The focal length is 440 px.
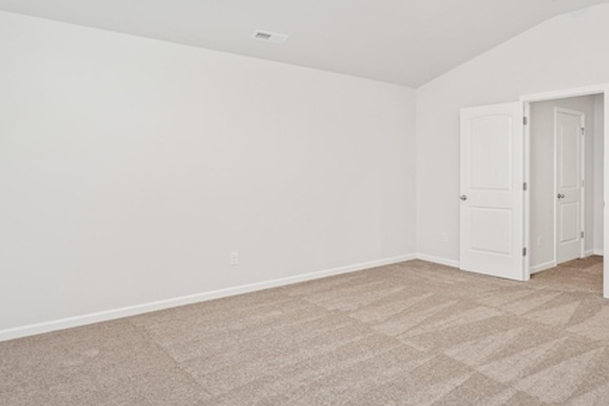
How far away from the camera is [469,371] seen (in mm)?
2858

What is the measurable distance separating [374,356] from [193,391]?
1.21 metres

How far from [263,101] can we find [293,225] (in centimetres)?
143

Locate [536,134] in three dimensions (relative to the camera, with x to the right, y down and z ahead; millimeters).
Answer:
(2899, -869, 5411)

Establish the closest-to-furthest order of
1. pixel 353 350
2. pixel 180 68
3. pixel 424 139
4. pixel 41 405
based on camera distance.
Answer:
1. pixel 41 405
2. pixel 353 350
3. pixel 180 68
4. pixel 424 139

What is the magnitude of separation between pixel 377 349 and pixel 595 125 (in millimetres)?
5365

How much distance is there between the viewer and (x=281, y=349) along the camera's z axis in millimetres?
3275

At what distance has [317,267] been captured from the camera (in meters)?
5.31

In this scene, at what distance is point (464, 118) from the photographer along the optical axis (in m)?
5.47

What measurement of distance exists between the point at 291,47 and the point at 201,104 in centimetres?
110

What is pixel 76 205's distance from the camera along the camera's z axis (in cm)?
371

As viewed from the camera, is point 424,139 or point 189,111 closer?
point 189,111

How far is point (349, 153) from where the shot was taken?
5.52 m

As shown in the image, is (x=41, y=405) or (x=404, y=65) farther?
(x=404, y=65)

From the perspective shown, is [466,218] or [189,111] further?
[466,218]

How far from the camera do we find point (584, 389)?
2615 millimetres

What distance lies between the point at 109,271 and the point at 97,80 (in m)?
1.65

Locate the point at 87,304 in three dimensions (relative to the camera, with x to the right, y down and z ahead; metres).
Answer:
(-1.82, 0.84, 3.83)

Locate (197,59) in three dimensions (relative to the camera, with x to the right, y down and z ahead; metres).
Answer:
(-1.04, -1.40, 4.21)

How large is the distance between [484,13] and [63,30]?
3846mm

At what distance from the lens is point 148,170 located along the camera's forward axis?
403 cm

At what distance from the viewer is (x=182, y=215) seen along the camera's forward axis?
4.25 metres

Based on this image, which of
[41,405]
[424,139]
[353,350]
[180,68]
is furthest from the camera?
[424,139]
